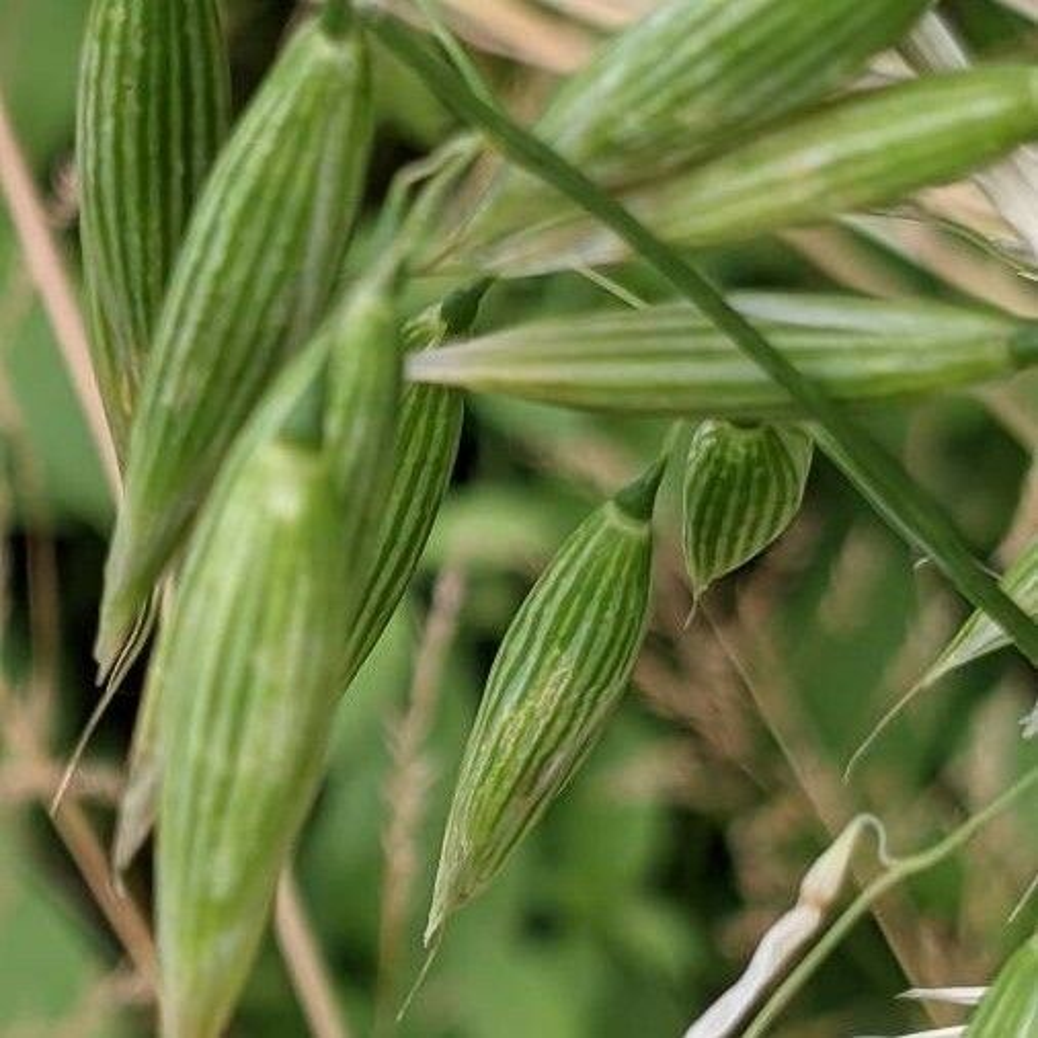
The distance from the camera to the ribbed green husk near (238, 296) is 100 mm.
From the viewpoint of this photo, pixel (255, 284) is 100 mm away.
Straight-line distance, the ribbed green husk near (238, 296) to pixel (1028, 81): 28 mm.
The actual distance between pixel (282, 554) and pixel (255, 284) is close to 11 mm.
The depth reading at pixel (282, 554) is 93 mm.
